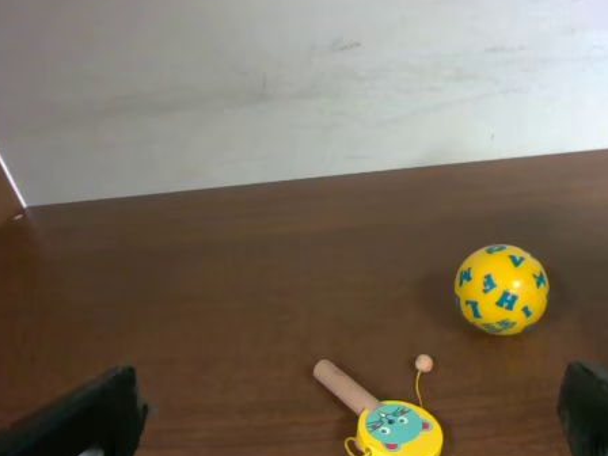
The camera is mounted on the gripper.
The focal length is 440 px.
(1) Depth estimate for pixel (156, 84), please. In cm, please. Reply in plain English.
Solution: That's 58.8 centimetres.
(2) the depth at pixel (437, 284) in cm? Reply in plain English.
Solution: Roughly 38.0 centimetres from the viewpoint.
(3) Is pixel (394, 78) less than 120 centimetres from the camera? (Y/N)
Solution: Y
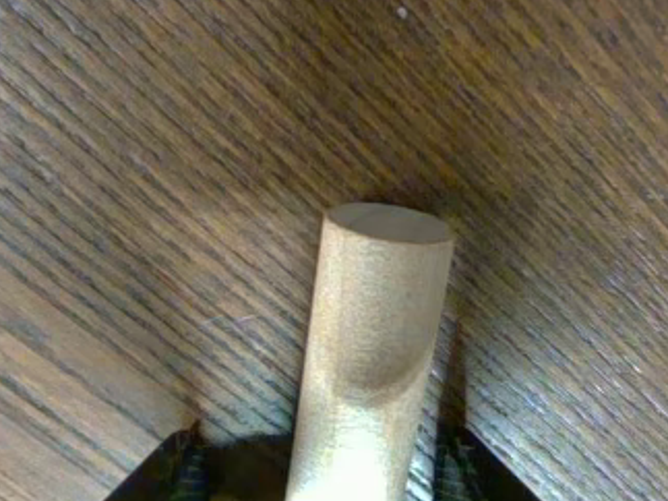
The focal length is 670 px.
(4) Depth estimate for pixel (42, 394), please. In cm, please. Reply in plain English.
Solution: That's 9.8 centimetres.
(5) the depth at pixel (389, 168) in cm? Reply in plain English.
Solution: Roughly 8.6 centimetres from the viewpoint.
(6) Is pixel (348, 361) less than 20 centimetres from the camera? (Y/N)
Solution: Y
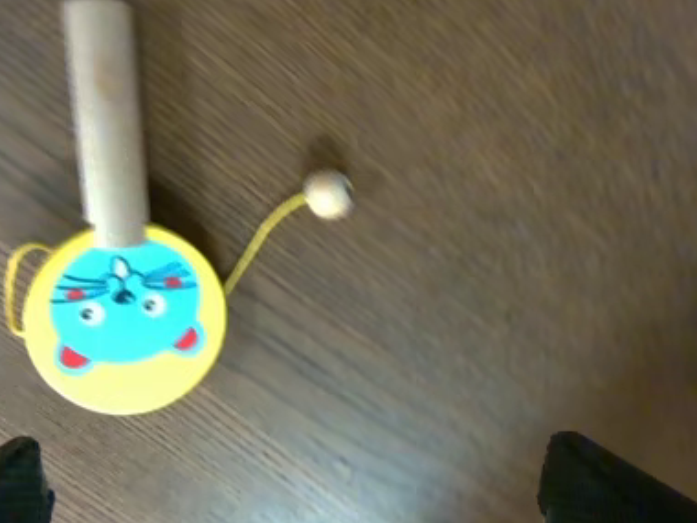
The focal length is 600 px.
(7) Depth estimate for pixel (373, 377), please. In cm, please. Reply in plain English.
Solution: That's 17.9 centimetres.
(8) the depth at pixel (57, 353) in cm? Reply in plain English.
Solution: Roughly 14.5 centimetres from the viewpoint.
(9) Is pixel (608, 28) less than 9 centimetres from the camera? (Y/N)
Solution: N
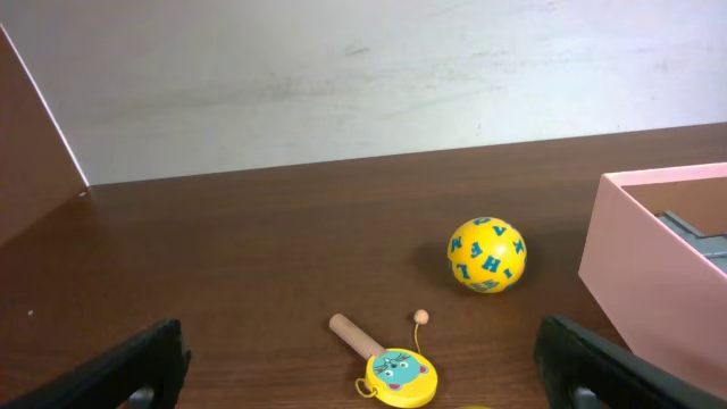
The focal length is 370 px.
(10) Depth estimate for pixel (194, 96), please. In cm, please. Reply in plain English.
Solution: That's 60.4 centimetres.
(11) the depth at pixel (620, 33) in cm? Reply in plain English.
Solution: Roughly 54.4 centimetres from the viewpoint.
(12) Is pixel (151, 250) less than 29 centimetres from the camera? (Y/N)
Solution: N
